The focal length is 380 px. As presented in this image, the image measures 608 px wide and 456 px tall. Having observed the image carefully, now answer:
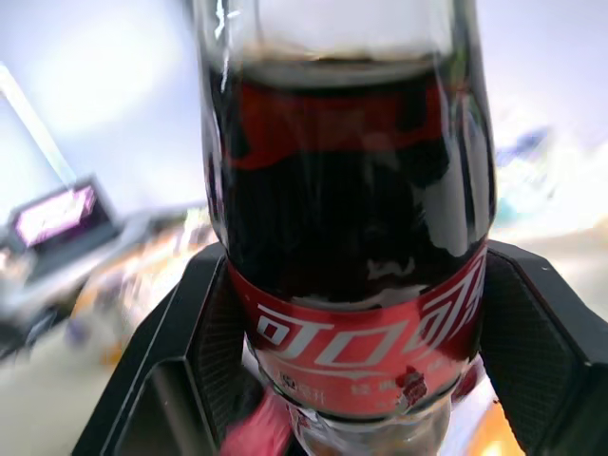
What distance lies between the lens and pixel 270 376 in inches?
2.95

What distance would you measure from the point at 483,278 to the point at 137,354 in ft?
0.203

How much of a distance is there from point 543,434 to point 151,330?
0.067 metres

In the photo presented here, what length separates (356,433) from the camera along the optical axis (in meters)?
0.077

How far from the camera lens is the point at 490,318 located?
75 mm

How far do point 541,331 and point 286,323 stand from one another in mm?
43

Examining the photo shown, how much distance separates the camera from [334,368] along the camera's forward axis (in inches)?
2.53

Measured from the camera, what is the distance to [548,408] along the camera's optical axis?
0.061 metres

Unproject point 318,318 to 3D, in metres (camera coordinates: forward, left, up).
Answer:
(0.060, -0.003, -0.015)

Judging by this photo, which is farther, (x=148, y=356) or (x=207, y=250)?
(x=207, y=250)

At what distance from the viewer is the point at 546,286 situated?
6.6 centimetres

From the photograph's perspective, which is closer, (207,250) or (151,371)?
(151,371)

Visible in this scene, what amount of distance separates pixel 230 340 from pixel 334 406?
0.92 inches

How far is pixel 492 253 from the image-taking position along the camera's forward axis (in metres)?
0.075

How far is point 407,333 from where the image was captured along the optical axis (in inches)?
2.43

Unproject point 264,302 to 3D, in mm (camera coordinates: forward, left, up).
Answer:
(64, 6, -13)

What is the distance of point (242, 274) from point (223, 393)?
0.021 meters

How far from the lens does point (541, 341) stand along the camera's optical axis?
0.206 feet

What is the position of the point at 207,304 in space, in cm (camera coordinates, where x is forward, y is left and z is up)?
(6.5, 1.6, -1.3)
